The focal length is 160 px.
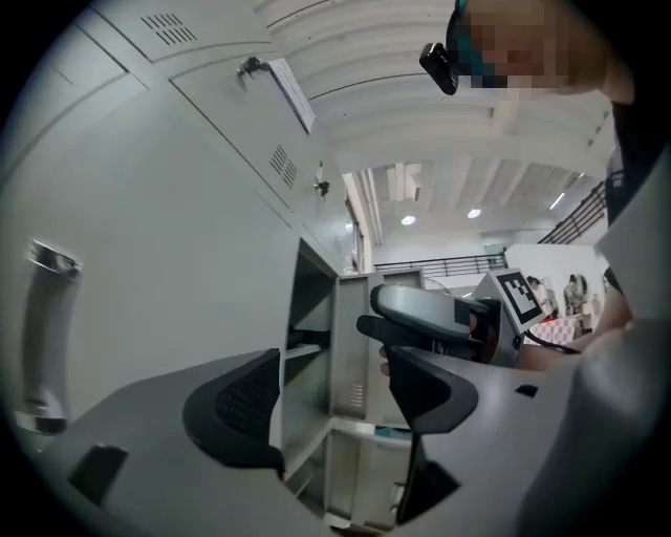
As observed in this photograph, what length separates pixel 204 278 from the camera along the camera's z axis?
0.12m

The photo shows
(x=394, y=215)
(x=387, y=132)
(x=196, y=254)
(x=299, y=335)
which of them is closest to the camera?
(x=196, y=254)

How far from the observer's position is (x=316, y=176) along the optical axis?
1.196 ft

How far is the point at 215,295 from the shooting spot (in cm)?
12.3

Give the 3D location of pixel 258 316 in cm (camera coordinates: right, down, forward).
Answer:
(-8.9, 5.5, 17.1)

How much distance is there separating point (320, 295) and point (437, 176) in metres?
5.79

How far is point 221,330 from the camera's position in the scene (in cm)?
12.4

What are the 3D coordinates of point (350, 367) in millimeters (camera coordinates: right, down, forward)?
(43, 270, 393)

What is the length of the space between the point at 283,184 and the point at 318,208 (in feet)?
0.45

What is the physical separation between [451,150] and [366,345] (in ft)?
5.58

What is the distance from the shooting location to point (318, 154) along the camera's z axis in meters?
0.39

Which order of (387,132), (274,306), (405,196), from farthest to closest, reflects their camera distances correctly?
(405,196) → (387,132) → (274,306)

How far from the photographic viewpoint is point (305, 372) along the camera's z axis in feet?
1.42

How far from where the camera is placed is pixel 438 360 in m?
0.06

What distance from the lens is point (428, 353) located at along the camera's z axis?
69mm

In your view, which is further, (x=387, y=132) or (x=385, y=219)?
(x=385, y=219)

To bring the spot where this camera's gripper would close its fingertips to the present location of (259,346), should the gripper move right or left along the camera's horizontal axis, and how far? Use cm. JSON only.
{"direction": "left", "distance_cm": 9.7}

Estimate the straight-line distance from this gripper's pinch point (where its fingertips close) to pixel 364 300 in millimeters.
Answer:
355

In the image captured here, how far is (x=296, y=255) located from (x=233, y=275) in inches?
5.03

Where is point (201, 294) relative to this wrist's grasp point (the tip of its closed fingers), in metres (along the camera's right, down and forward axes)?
(-0.121, -0.032, 0.000)

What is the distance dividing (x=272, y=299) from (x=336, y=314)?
0.29 metres

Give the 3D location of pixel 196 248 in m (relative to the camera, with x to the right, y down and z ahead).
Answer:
(-0.117, -0.018, 0.108)

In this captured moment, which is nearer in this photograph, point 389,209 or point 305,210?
point 305,210

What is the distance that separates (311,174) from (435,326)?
1.267 feet

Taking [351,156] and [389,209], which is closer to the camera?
[351,156]

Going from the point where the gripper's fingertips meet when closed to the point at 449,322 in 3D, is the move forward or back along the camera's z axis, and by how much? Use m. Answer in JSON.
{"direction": "back", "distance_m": 0.026}

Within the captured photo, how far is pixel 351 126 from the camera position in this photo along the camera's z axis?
1173mm
